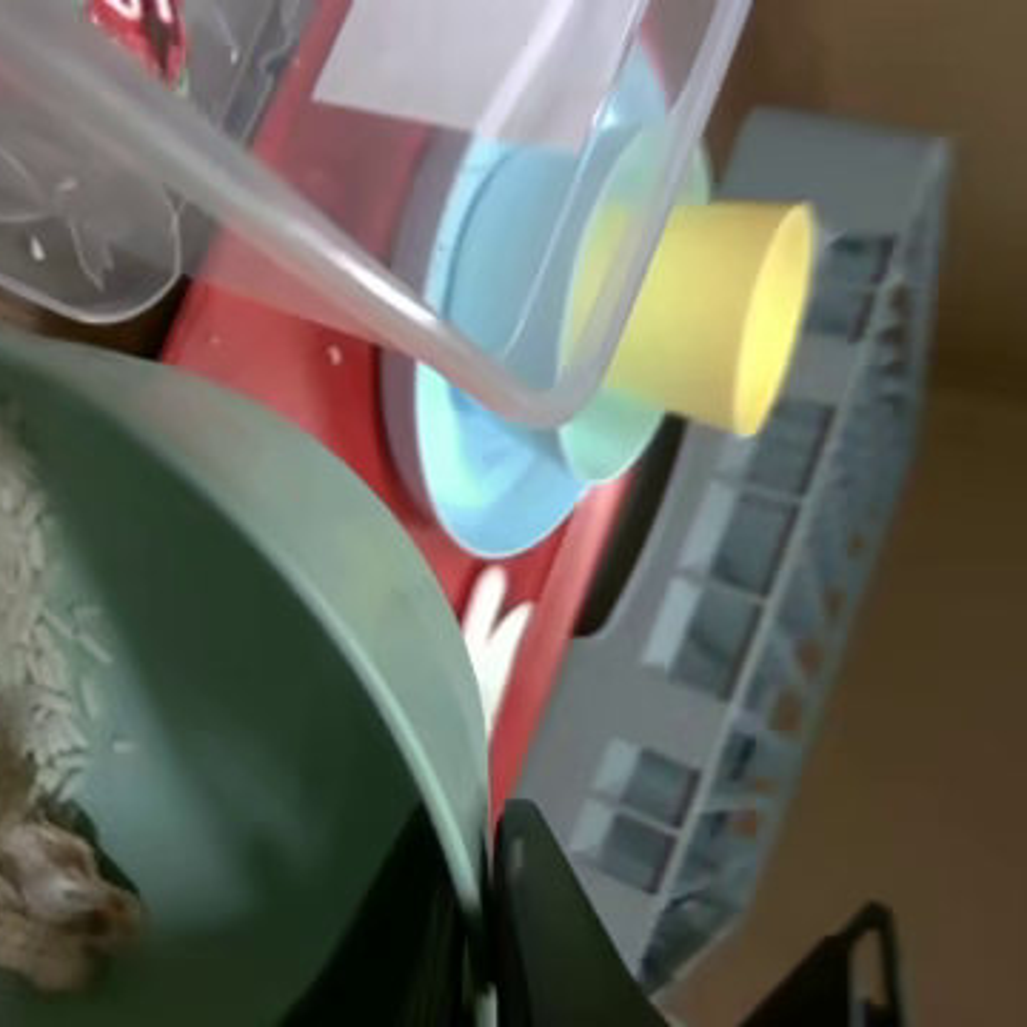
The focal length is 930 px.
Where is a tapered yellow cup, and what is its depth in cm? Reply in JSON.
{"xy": [700, 360], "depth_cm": 28.2}
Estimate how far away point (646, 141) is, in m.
0.15
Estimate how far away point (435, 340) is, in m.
0.12
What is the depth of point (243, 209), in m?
0.09
